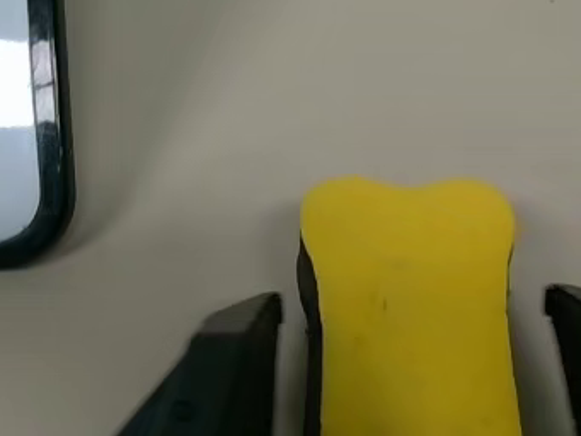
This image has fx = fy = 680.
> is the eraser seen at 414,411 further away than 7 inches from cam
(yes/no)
No.
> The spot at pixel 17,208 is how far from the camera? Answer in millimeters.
~110 millimeters.
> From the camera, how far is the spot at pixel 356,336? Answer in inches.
~3.7 inches.
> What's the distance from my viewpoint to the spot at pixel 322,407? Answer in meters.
~0.091 meters.
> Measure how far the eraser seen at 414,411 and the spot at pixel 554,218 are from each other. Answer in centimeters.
~5.0 centimeters.
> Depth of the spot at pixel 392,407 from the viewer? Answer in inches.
~3.5 inches.
